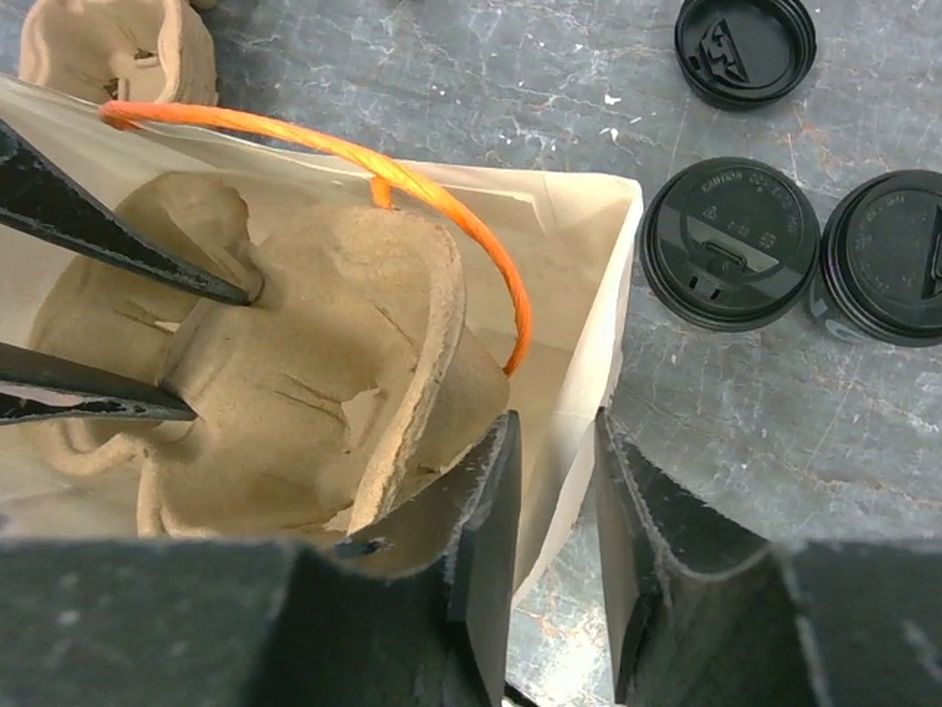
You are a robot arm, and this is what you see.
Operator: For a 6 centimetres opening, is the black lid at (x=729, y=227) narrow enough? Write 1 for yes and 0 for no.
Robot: 0
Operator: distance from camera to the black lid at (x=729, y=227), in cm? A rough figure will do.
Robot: ~31 centimetres.
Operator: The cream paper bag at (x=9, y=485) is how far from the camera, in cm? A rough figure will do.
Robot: ~22 centimetres.
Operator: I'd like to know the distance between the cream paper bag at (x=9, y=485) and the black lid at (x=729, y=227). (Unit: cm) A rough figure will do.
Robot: ~31 centimetres.
